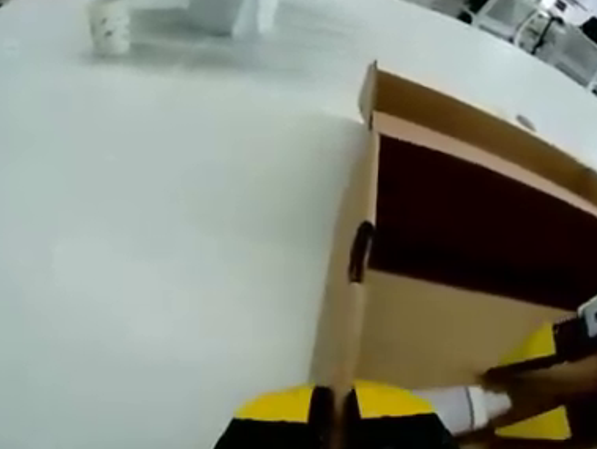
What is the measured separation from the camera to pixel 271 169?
270 mm

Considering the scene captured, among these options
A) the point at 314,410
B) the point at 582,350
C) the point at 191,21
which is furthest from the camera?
the point at 191,21

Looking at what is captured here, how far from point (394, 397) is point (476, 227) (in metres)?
0.14

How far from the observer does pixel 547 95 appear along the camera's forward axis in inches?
21.65

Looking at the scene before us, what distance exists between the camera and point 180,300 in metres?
0.19

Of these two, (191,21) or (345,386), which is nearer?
(345,386)

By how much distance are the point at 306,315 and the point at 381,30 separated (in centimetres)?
55.6

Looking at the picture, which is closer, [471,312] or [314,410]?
[314,410]

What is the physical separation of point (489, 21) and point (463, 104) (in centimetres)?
252.0

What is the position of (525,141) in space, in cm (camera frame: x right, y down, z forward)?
(22.1, -8.6, 26.8)

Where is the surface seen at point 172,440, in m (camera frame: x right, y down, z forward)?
(-0.072, 0.115, 0.144)

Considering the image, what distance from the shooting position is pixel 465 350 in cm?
18.1

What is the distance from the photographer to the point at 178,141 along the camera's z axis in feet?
0.91

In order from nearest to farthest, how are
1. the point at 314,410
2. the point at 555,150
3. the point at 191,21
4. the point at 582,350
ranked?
the point at 314,410, the point at 582,350, the point at 555,150, the point at 191,21

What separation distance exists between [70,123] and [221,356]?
0.29m

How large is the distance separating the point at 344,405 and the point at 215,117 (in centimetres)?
27.9

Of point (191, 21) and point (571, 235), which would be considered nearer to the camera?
point (571, 235)

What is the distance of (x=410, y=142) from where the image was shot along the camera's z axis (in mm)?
160

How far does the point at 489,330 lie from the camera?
0.19m

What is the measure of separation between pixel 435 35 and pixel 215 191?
0.62 meters

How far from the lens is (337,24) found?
0.51 meters

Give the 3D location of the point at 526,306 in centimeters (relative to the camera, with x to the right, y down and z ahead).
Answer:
(17.2, 6.2, 20.5)

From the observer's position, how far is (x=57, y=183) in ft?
0.77
